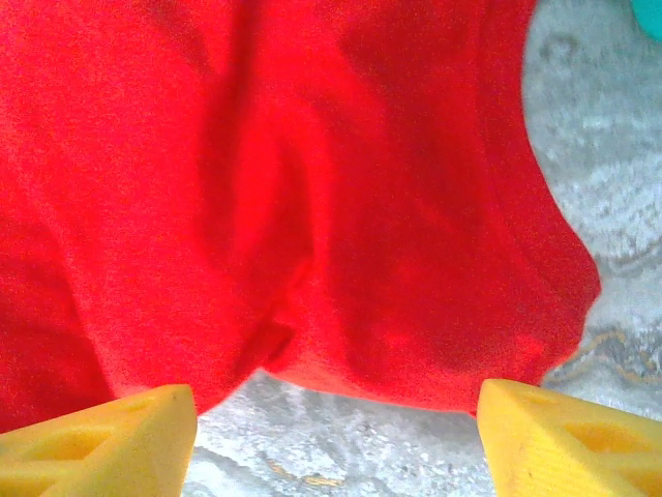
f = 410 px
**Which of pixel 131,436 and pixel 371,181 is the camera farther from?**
The more distant is pixel 371,181.

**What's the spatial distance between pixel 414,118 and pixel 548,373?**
11.3 centimetres

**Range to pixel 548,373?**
That's 15.7 centimetres.

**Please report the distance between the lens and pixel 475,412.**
I'd say 15.4 centimetres.

